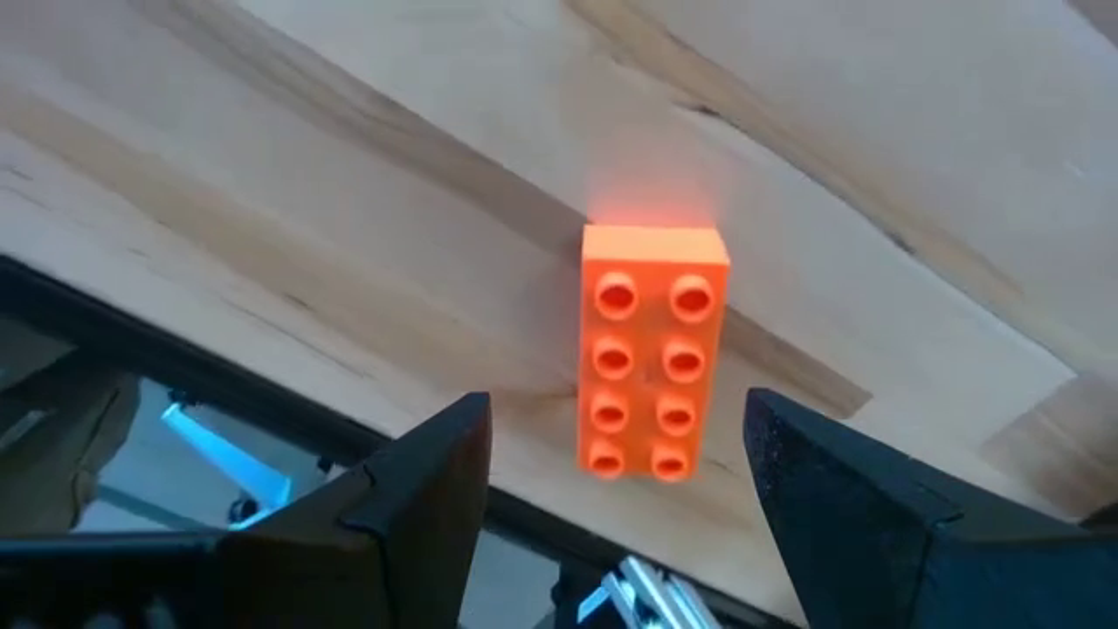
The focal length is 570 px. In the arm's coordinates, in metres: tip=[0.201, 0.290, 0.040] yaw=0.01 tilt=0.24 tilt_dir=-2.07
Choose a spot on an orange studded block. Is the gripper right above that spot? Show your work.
Orange studded block: pixel (654, 268)
Where the gripper would land: (628, 346)
Error right in the image ≈ 0.004 m
Error up in the image ≈ 0.018 m
Image right, in the arm's axes = (cos(yaw), sin(yaw)) = (cos(0.01), sin(0.01)) = (1.000, 0.010)
Image up, in the arm's axes = (-sin(yaw), cos(yaw)) = (-0.010, 1.000)
Move = error right × image right + error up × image up = 0.004 × (1.000, 0.010) + 0.018 × (-0.010, 1.000) = (0.004, 0.018) m
New position = tip + move = (0.201, 0.290) + (0.004, 0.018) = (0.205, 0.308) m
Distance to move = √(0.004² + 0.018²) = 0.018 m
Lined up (within 0.02 m)? 0.018 < 0.02, so yes
